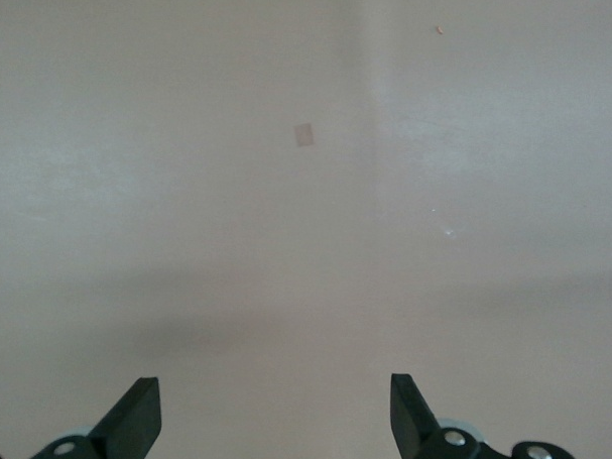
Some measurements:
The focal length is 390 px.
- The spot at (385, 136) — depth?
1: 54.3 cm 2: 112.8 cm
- 1
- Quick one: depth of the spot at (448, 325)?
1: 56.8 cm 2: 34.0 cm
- 1
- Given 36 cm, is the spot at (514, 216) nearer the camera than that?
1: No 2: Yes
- 1
